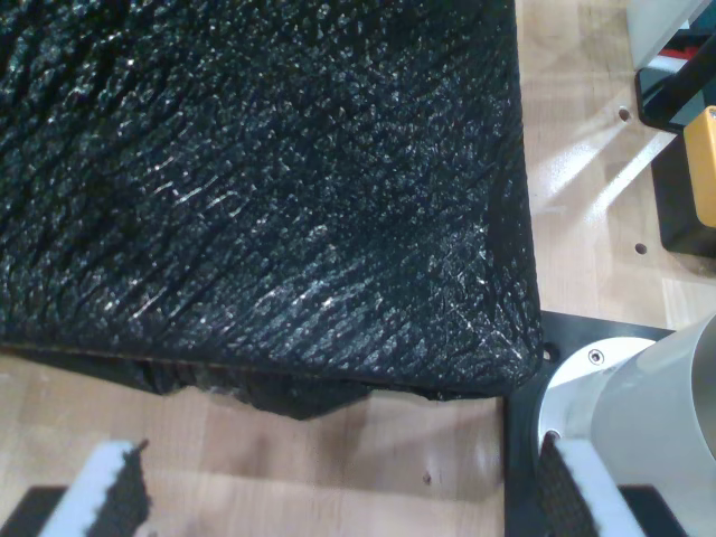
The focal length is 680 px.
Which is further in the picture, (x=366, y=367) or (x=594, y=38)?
(x=594, y=38)

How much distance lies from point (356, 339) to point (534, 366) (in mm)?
74

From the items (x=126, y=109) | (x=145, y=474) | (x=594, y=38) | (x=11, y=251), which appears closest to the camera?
(x=11, y=251)

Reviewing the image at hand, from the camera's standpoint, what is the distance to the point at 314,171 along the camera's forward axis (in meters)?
0.286

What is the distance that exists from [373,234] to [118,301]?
3.99 inches

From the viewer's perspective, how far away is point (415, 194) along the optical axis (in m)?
0.292

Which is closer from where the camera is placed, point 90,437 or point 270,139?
point 270,139

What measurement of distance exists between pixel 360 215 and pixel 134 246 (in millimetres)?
89

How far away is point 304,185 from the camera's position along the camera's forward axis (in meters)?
0.282

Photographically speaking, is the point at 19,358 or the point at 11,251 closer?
the point at 11,251

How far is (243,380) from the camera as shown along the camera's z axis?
11.79 inches

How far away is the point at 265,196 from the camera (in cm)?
27.6

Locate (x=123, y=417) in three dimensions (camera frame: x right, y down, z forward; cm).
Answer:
(-11.2, 6.8, 32.6)

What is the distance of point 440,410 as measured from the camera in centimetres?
35.5

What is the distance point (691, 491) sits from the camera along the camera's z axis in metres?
0.268

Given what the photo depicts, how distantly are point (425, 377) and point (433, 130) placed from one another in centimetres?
11.6

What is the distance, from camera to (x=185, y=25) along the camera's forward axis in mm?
306

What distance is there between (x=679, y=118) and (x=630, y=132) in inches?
1.36

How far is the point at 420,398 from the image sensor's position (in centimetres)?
35.5

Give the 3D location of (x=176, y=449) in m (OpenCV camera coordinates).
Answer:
(-0.087, 0.083, 0.324)

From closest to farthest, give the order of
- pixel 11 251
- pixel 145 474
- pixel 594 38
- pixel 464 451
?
pixel 11 251
pixel 145 474
pixel 464 451
pixel 594 38

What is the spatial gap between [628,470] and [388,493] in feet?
0.364

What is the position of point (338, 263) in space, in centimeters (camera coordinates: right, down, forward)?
(-0.8, -0.4, 27.0)
